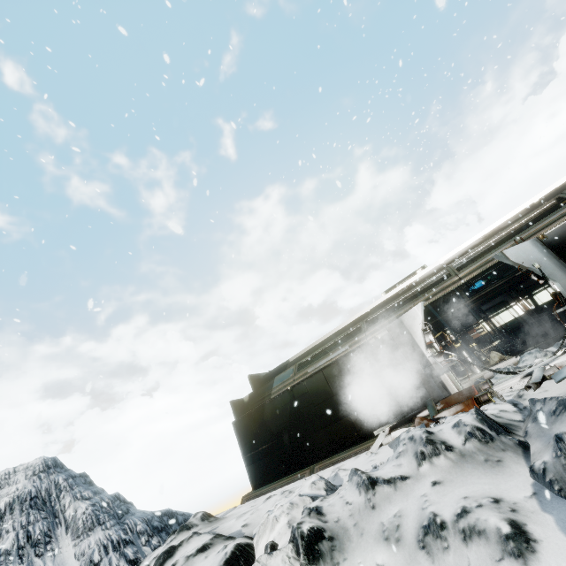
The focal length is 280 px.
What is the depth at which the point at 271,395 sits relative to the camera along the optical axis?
40.0 feet

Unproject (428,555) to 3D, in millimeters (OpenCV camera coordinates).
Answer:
(1786, 3350, 3475)

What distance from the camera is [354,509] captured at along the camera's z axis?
4809 millimetres

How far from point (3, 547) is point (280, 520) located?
9453 millimetres

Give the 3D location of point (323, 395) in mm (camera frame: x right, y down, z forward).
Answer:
(1481, 4149, 10414)

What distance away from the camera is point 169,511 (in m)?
11.8

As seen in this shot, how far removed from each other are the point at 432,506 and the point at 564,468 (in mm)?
1686

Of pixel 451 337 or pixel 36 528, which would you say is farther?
pixel 451 337

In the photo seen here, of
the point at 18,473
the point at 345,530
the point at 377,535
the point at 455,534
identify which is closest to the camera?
the point at 455,534

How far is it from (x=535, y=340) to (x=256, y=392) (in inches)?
535

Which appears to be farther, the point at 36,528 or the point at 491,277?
the point at 491,277

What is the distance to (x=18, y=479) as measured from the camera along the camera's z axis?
10703 millimetres

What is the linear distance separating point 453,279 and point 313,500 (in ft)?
24.5

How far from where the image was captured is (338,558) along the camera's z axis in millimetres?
4191

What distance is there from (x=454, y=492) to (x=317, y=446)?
6880 mm

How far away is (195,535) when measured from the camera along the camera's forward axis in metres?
7.64

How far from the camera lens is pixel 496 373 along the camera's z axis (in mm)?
8023

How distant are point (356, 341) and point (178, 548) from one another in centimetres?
793

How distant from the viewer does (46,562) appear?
8508 millimetres

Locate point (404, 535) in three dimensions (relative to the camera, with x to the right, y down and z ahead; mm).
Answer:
(1674, 3476, 3896)

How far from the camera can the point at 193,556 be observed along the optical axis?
6.01 m

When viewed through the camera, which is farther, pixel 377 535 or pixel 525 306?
pixel 525 306

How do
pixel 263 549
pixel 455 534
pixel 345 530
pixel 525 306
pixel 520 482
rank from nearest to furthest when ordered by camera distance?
1. pixel 455 534
2. pixel 520 482
3. pixel 345 530
4. pixel 263 549
5. pixel 525 306
